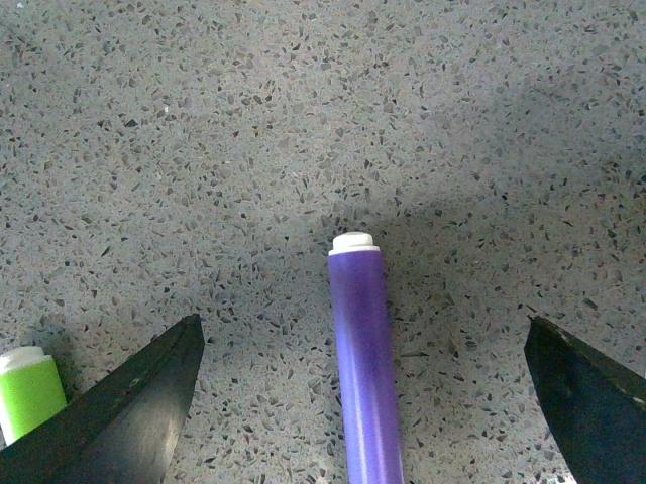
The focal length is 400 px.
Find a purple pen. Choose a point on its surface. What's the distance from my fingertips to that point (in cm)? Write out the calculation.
Where the fingertips would meet: at (358, 332), depth ≈ 10.2 cm
Purple pen: at (368, 398), depth ≈ 11.1 cm
Ahead = object depth − fingertip depth = 11.1 − 10.2 = 0.9 cm
Right of the fingertips ≈ 0.4 cm
Down from the fingertips ≈ 2.0 cm
Distance = √(ahead² + right² + down²) = √(0.9² + 0.4² + 2.0²) = 2.2 cm
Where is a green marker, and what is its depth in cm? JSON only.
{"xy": [32, 397], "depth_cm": 11.3}
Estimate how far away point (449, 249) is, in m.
0.124
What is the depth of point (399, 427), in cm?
11.9
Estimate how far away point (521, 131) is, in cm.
12.7
